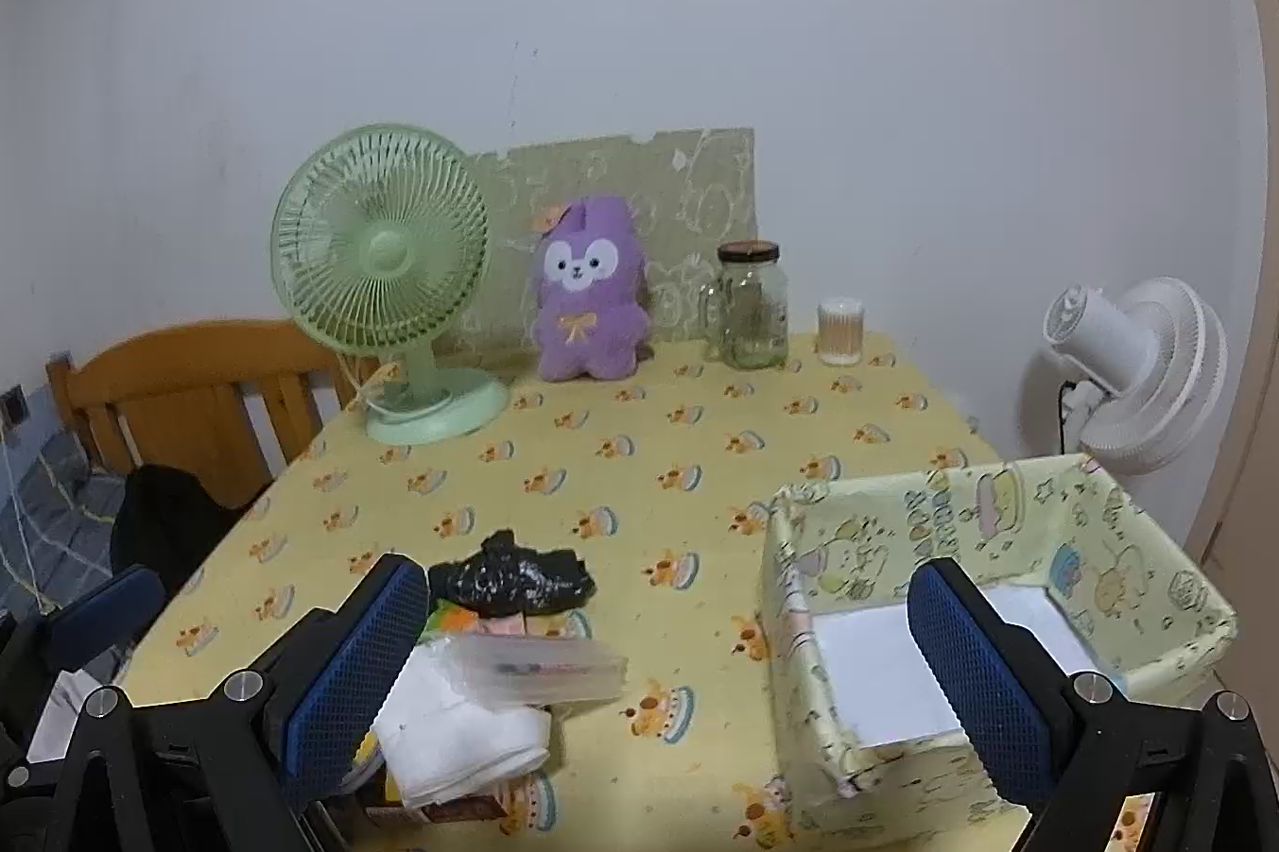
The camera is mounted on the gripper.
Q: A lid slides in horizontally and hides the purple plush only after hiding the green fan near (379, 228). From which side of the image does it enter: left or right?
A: left
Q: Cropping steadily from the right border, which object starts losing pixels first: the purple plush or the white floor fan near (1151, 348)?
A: the white floor fan
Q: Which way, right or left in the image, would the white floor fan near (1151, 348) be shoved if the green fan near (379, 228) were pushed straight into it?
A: right
